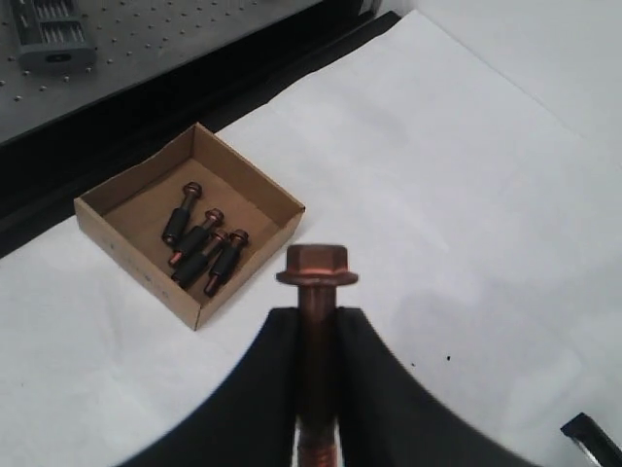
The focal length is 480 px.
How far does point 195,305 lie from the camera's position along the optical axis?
0.391 meters

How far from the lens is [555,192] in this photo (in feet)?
2.187

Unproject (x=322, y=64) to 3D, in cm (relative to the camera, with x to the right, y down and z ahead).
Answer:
(1.5, -21.6, 70.1)

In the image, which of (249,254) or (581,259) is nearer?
(249,254)

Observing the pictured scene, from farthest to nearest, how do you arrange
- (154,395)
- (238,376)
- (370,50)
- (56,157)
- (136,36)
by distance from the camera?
(370,50) → (136,36) → (56,157) → (154,395) → (238,376)

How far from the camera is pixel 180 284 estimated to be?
435 mm

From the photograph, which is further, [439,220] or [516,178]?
[516,178]

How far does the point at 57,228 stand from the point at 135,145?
129mm

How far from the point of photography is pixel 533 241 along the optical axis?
60.2 cm

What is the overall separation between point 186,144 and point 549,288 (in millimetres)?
445

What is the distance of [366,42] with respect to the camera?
761 millimetres

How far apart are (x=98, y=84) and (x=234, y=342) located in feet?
0.946

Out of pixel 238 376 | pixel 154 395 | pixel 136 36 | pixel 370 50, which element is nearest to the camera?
pixel 238 376

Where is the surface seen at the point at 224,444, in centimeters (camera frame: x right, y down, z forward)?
(-1.2, 3.1, 6.4)

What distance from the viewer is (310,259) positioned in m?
0.111

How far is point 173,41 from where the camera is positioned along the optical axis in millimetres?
548

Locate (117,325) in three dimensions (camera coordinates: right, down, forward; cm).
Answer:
(-16.6, 9.6, 41.3)

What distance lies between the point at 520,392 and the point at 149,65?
50.9 centimetres

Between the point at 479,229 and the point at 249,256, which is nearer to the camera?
the point at 249,256

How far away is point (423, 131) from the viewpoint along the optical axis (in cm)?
66.4

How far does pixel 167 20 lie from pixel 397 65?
34.4 centimetres

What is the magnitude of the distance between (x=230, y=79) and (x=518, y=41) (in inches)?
17.60

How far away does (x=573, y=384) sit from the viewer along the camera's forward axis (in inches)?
19.81
